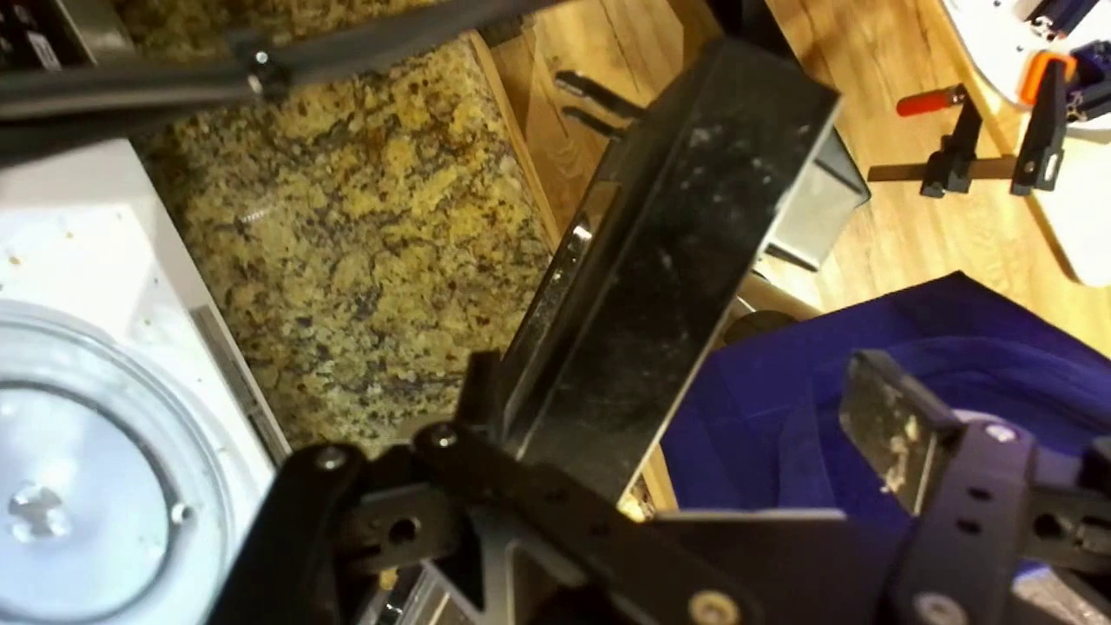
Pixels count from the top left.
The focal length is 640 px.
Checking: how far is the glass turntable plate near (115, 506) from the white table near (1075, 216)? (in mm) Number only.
756
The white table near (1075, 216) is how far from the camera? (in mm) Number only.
532
